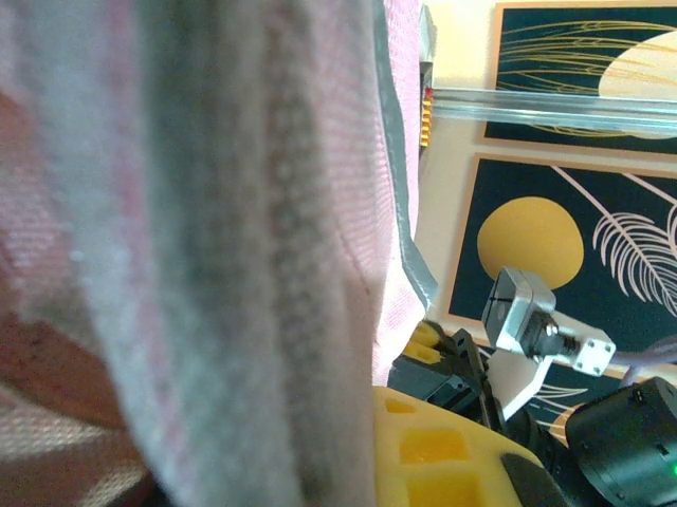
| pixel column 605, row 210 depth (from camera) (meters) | 0.732 |
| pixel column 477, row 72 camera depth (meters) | 0.746 |
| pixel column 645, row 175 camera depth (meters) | 0.723 |
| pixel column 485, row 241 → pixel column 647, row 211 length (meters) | 0.271 |
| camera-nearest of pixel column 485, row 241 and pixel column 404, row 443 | pixel column 404, row 443 |
